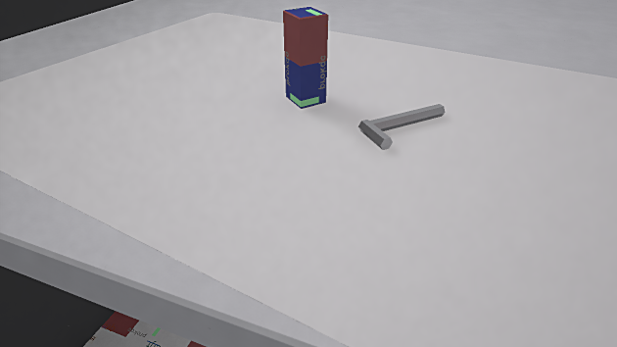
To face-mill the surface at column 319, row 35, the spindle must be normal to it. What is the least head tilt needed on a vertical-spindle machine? 90 deg
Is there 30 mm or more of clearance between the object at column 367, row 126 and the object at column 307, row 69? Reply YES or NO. YES
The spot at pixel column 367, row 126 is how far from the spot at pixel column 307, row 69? 66 mm
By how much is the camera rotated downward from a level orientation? 36 deg
